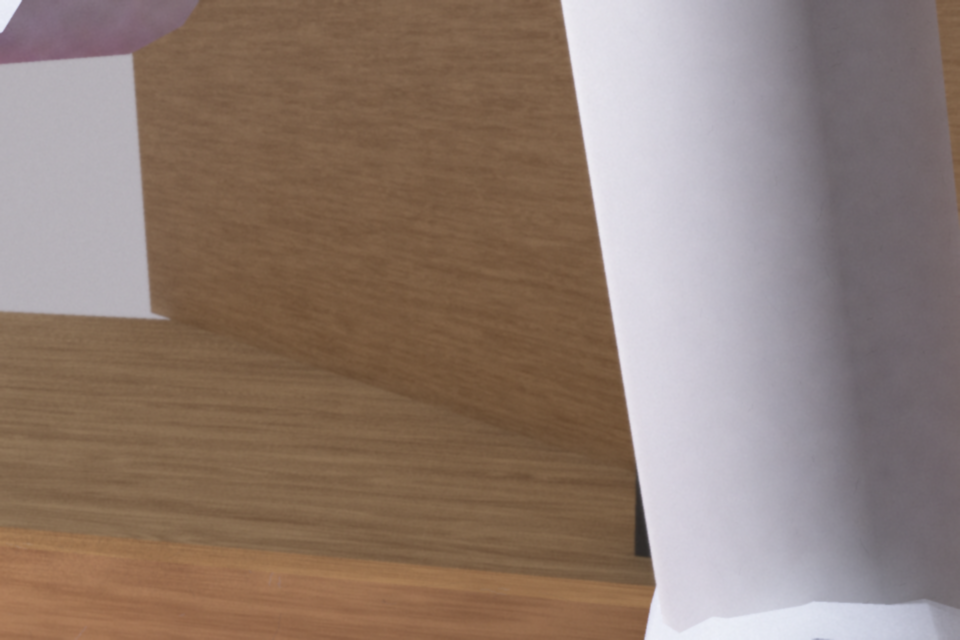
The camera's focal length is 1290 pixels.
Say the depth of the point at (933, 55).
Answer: 26.4 cm.
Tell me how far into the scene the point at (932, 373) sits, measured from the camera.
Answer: 26.6 cm.
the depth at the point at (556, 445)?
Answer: 351.0 cm.
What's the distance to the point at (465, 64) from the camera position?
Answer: 352.6 cm.
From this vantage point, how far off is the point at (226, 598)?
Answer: 55.2 cm.
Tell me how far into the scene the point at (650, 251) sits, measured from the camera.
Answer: 27.2 cm.
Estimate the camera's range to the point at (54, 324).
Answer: 495.5 cm.
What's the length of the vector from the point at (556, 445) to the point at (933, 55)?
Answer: 327.2 cm.
